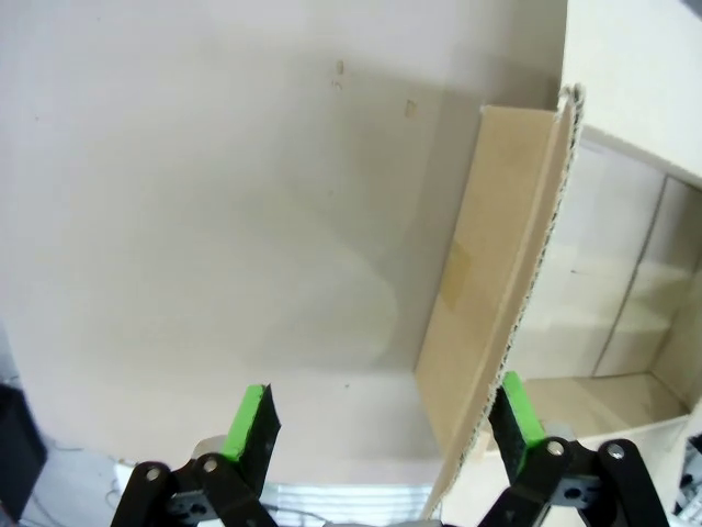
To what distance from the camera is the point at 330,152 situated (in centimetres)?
27.9

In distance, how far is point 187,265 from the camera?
0.301 m

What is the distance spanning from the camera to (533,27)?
9.91 inches

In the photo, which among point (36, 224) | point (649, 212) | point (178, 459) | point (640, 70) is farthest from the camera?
point (178, 459)

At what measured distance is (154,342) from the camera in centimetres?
32.5

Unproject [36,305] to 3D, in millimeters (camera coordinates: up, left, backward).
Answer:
(-35, 304, -299)

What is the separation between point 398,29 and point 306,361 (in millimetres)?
283

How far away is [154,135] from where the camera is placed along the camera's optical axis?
0.259 metres

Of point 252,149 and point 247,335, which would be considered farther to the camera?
point 247,335

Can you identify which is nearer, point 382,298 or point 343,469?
point 382,298

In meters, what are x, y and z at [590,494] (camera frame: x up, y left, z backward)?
(-0.061, -0.065, -0.082)

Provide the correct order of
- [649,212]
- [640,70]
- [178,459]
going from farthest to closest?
[178,459], [649,212], [640,70]

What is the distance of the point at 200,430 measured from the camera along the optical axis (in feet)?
1.217

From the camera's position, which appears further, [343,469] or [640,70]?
[343,469]

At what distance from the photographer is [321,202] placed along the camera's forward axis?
11.56 inches

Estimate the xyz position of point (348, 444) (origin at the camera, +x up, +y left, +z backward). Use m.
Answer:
(-0.185, 0.003, -0.395)

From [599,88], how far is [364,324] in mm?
255

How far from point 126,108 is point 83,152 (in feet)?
0.170

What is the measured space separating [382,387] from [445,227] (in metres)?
0.163

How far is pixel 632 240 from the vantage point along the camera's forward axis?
334mm

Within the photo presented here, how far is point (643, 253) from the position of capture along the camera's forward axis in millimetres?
342

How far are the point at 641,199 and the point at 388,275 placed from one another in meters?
0.267

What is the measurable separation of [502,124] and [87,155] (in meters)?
0.311
